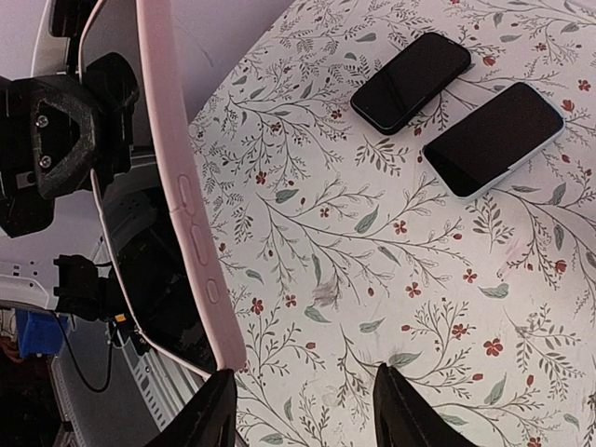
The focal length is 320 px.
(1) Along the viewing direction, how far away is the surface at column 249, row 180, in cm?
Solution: The z-distance from the camera to the surface at column 249, row 180 is 41.9 cm.
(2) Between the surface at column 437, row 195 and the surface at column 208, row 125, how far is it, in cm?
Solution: Measured in 3D, the distance from the surface at column 208, row 125 to the surface at column 437, row 195 is 38.7 cm.
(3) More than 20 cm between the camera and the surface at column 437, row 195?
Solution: yes
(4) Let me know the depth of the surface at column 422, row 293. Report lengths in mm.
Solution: In this image, the depth of the surface at column 422, row 293 is roughly 272 mm.
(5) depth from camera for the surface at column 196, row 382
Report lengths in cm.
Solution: Relative to the camera, the surface at column 196, row 382 sits at a depth of 37.4 cm.
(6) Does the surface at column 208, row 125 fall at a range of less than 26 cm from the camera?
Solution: no
